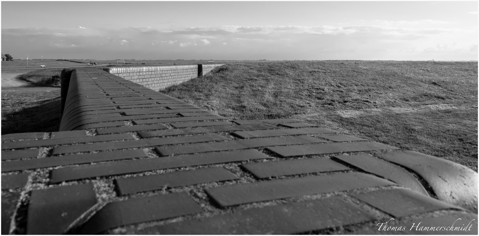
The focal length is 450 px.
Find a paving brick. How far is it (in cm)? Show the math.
Location: (152, 165)
Opposite edges: (52, 176), (269, 157)
Size in the image = sqrt((269 - 52)^2 + (176 - 157)^2) = 218 px
Physical size: about 23.0 cm
Distance = focal length * physical size / size in the image = 450 * 23.0 / 218 = 47.5 cm
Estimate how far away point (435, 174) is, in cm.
47.3
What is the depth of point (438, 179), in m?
0.470
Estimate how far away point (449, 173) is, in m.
0.475
